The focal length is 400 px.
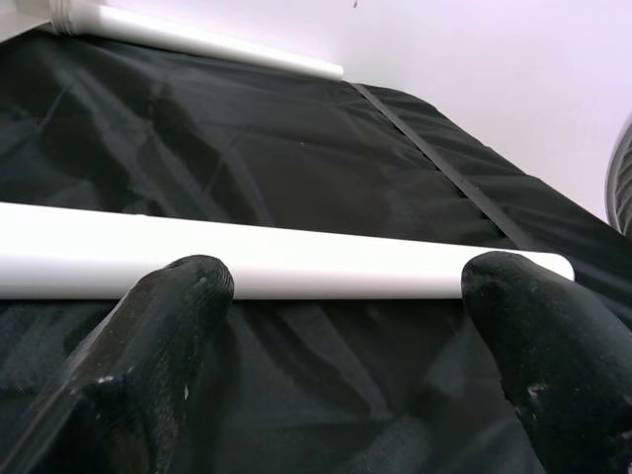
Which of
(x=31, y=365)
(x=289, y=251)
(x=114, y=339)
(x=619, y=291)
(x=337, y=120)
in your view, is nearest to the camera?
(x=114, y=339)

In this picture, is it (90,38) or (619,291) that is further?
(90,38)

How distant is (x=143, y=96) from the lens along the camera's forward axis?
34.2 cm

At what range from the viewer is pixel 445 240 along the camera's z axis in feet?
0.894

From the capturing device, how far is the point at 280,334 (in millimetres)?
178

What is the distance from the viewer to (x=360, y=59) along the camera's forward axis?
60.5cm

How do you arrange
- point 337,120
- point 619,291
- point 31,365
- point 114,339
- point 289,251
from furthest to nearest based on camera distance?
point 337,120
point 619,291
point 289,251
point 31,365
point 114,339

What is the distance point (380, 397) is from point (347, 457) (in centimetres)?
3.1

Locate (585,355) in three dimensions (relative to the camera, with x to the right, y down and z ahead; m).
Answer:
(0.041, 0.019, 0.060)

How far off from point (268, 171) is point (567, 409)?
24.7 cm

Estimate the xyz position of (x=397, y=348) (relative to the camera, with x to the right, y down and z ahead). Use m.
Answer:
(0.039, 0.056, 0.188)

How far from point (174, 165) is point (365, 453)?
0.670ft

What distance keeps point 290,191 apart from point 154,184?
8.7cm

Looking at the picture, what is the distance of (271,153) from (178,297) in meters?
0.251

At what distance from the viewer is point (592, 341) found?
0.061m

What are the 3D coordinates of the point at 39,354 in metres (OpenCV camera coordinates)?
(-0.093, 0.042, 0.134)

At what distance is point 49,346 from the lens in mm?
136

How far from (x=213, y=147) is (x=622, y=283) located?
0.305m

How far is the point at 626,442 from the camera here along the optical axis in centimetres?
5.4

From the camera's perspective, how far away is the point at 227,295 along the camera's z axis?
0.321 feet

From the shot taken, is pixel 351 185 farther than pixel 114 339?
Yes

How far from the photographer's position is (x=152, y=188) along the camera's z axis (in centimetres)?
23.4

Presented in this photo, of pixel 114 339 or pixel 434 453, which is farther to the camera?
pixel 434 453
